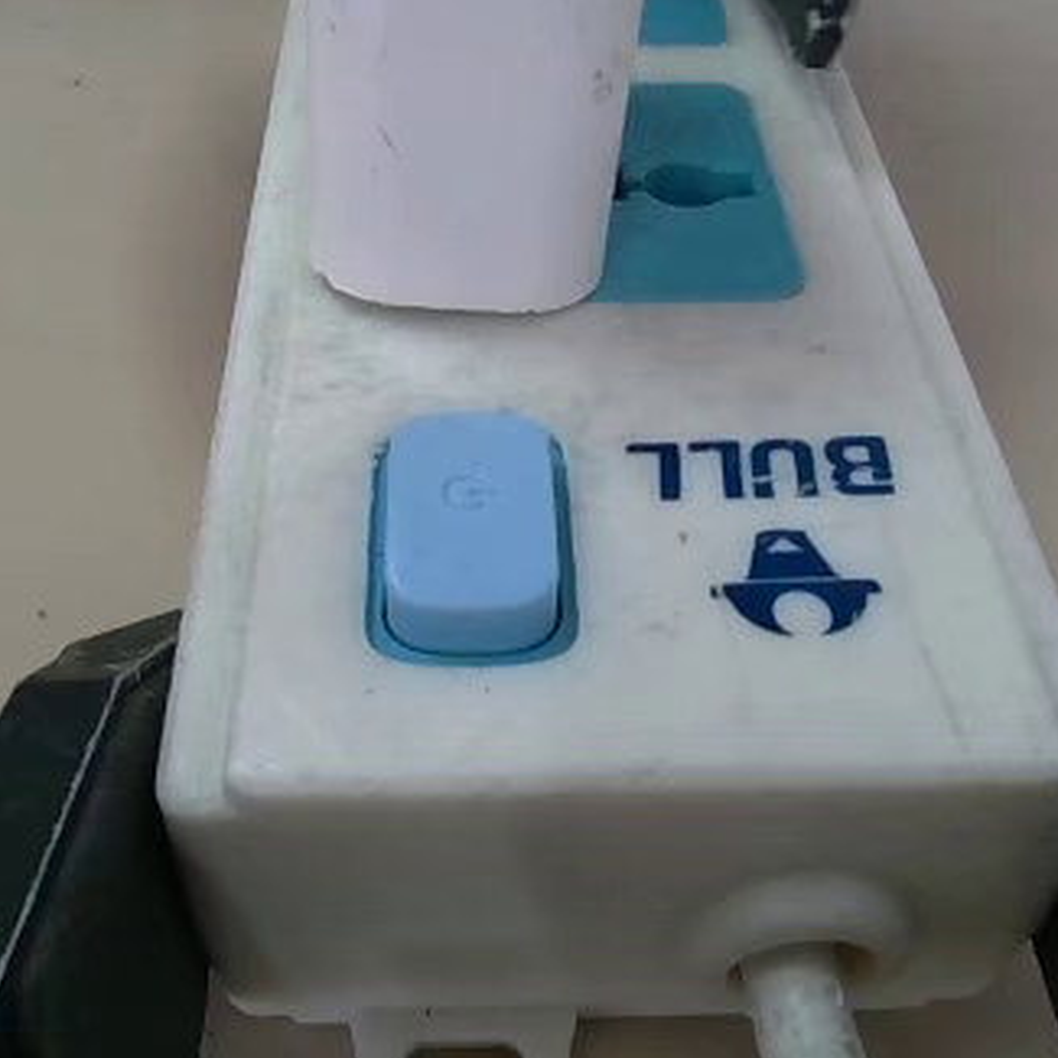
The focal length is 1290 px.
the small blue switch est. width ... 0.012 m
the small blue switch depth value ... 0.078 m
